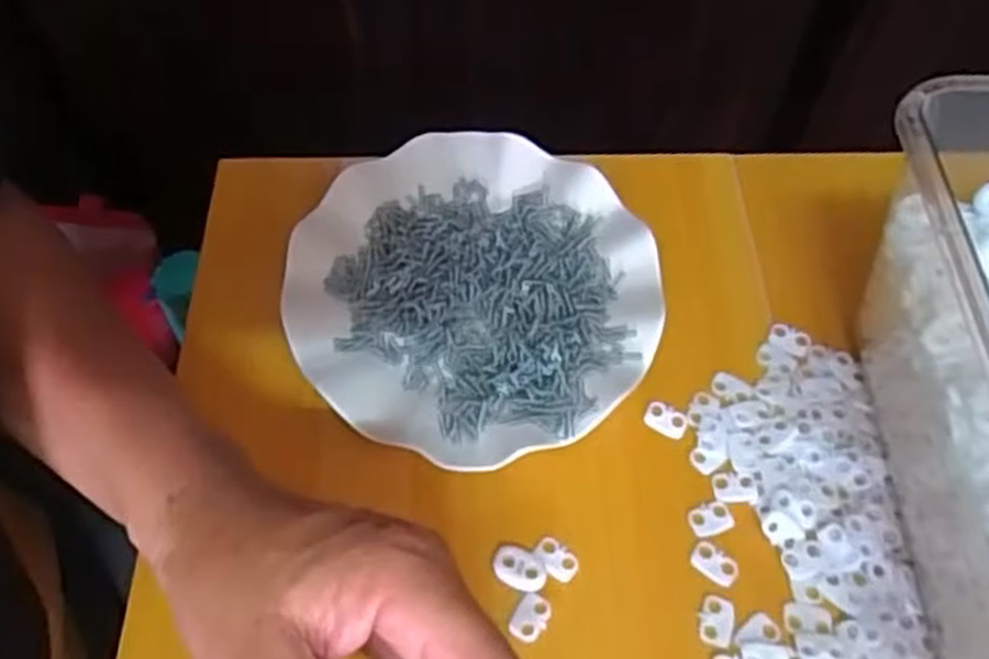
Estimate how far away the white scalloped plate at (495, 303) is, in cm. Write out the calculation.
Endpoints: (279, 301), (664, 301)
Actual size ~ 19.7 cm
Size in the image = 664 - 279 = 385 px
Focal length ~ 890 px
Distance = focal length * actual size / size in the image = 890 * 19.7 / 385 = 45.5 cm
